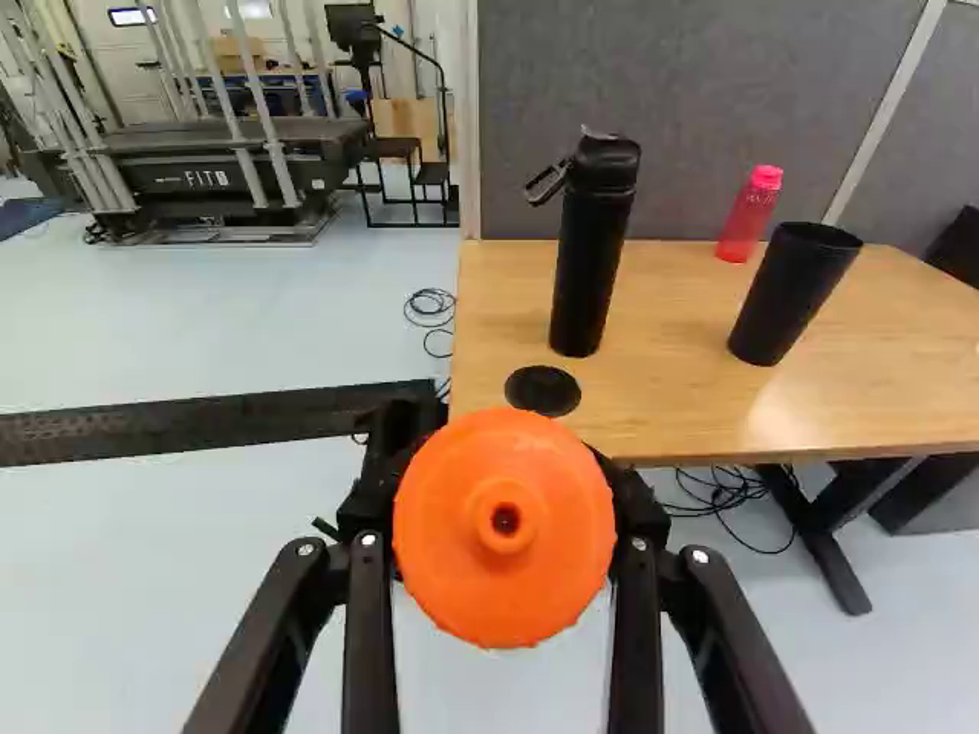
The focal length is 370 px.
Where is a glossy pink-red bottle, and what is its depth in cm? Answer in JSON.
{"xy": [753, 213], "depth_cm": 68.1}
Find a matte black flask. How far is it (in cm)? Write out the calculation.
Location: (594, 251)
Endpoints: (549, 326), (593, 132)
Size in pixels = √((593 − 549)² + (326 − 132)²) = 199 px
Physical size ≈ 21.5 cm
Distance = focal length × physical size / size in pixels = 370 × 21.5 / 199 = 40.0 cm
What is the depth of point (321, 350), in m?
1.592
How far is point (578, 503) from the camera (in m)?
0.103
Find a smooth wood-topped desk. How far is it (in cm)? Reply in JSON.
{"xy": [675, 413], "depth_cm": 42.6}
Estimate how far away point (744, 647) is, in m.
0.090
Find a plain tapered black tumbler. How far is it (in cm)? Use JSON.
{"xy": [788, 300], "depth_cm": 42.5}
